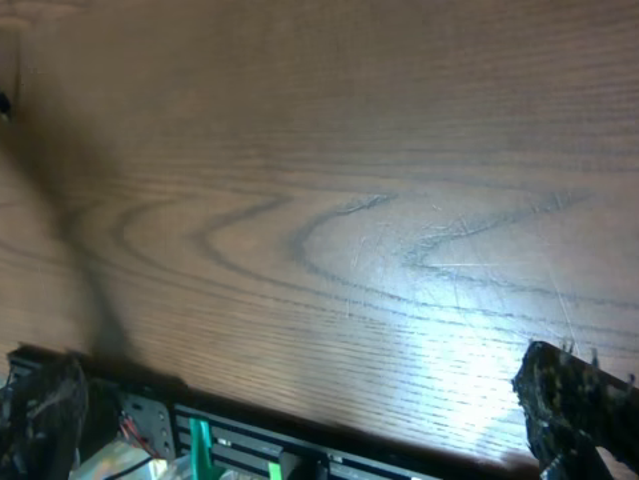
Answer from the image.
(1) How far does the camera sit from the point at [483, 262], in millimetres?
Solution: Around 294 millimetres.
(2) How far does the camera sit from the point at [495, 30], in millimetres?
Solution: Around 258 millimetres.
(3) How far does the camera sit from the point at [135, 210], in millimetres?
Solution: Around 415 millimetres.
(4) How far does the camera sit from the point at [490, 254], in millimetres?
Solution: Around 290 millimetres.
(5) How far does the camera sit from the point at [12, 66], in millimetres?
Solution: Around 441 millimetres.
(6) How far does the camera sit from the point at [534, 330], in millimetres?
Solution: Around 291 millimetres.
